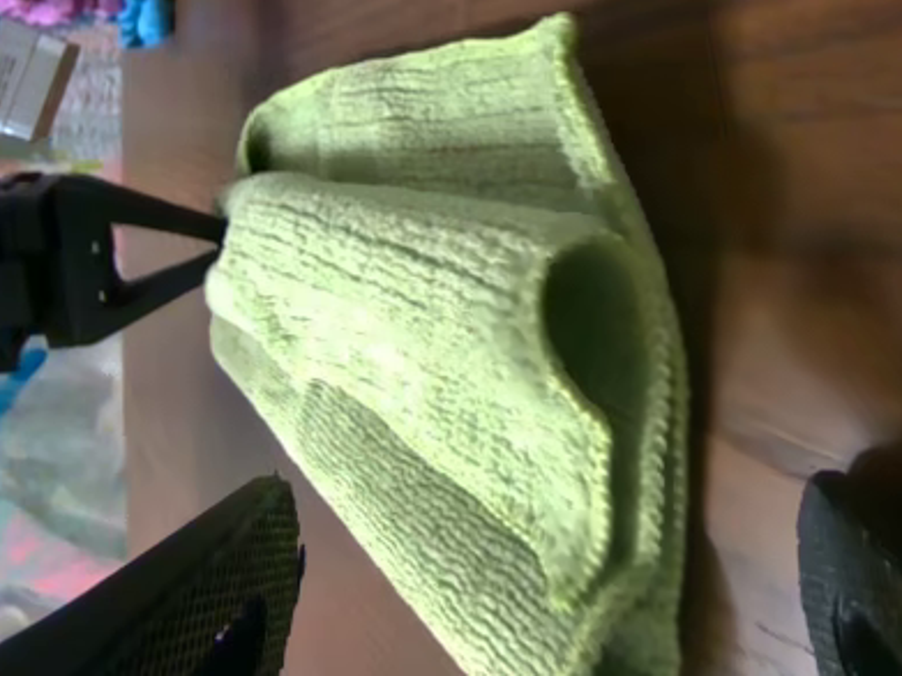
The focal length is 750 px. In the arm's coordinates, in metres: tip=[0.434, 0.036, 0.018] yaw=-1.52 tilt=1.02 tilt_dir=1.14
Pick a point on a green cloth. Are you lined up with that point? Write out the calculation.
Green cloth: pixel (529, 515)
Going straight down, the gripper lands at: (685, 493)
Gap right in the picture ~ -0.030 m
Gap up in the picture ~ -0.011 m
Picture right, in the arm's axes = (cos(yaw), sin(yaw)) = (cos(-1.52), sin(-1.52)) = (0.051, -0.999)
Picture up, in the arm's axes = (-sin(yaw), cos(yaw)) = (0.999, 0.051)
Move = gap right * picture right + gap up * picture up = -0.030 * (0.051, -0.999) + (-0.011) * (0.999, 0.051) = (-0.013, 0.029) m
New position = tip + move = (0.434, 0.036) + (-0.013, 0.029) = (0.421, 0.065) m
Distance to move = sqrt((-0.013)**2 + 0.029**2) = 0.032 m
Lined up (within 0.02 m)? 0.032 >= 0.02, so no
